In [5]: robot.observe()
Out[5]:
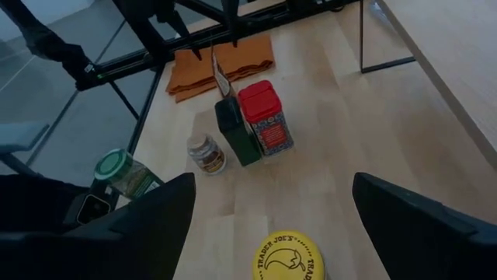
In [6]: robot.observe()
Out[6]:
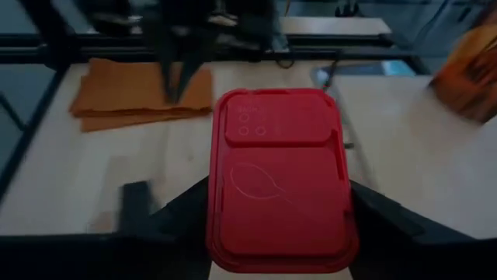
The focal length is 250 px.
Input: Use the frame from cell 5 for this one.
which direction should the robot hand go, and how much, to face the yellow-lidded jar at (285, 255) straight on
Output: 0.5 inches right and 3.0 inches down.
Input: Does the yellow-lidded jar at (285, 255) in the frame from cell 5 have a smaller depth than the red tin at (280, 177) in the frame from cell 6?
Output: No.
